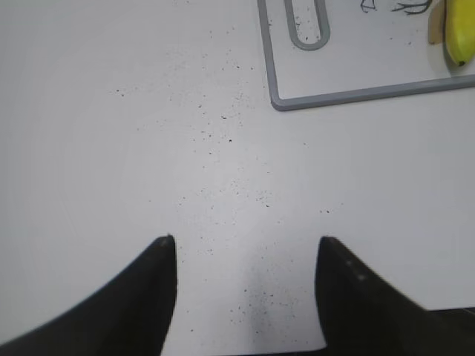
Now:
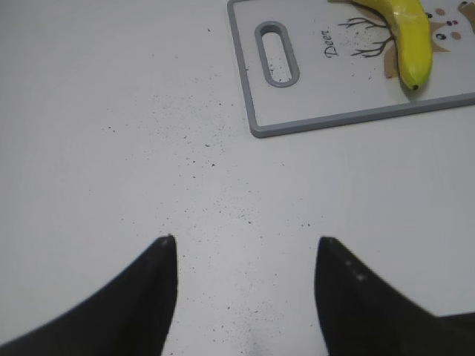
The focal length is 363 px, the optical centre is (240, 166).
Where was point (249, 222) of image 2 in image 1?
[267, 205]
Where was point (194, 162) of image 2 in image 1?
[210, 136]
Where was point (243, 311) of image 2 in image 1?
[259, 294]
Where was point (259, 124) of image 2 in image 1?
[281, 96]
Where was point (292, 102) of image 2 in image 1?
[319, 70]
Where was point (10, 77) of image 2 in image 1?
[3, 21]
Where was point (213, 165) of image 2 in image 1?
[230, 140]
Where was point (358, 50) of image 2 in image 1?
[400, 5]
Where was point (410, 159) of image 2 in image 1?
[440, 143]
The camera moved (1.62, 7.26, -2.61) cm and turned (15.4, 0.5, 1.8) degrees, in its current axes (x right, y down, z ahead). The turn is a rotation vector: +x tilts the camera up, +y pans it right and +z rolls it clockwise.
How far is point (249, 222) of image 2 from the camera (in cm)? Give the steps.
Match in image 1: (267, 205)
Lens distortion: small
Without the rotation = (267, 205) rotated by (-15.4, -0.5, -1.8) degrees = (268, 308)
Shift in y = 308 - 222 = 86 px
Pixels from centre = 308 - 166 = 142 px
Depth = (focal length × move down - pixels from centre × move ahead) / shift = (363 × 7.26 - 142 × (-2.61)) / 86 = (2635.38 - (-370.62)) / 86 = 3006 / 86 = 35.0 cm
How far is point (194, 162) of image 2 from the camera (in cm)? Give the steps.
Match in image 1: (210, 136)
Lens distortion: small
Without the rotation = (210, 136) rotated by (-15.4, -0.5, -1.8) degrees = (207, 235)
Shift in y = 235 - 162 = 73 px
Pixels from centre = 235 - 166 = 69 px
Depth = (focal length × move down - pixels from centre × move ahead) / shift = (363 × 7.26 - 69 × (-2.61)) / 73 = (2635.38 - (-180.09)) / 73 = 2815.47 / 73 = 38.6 cm
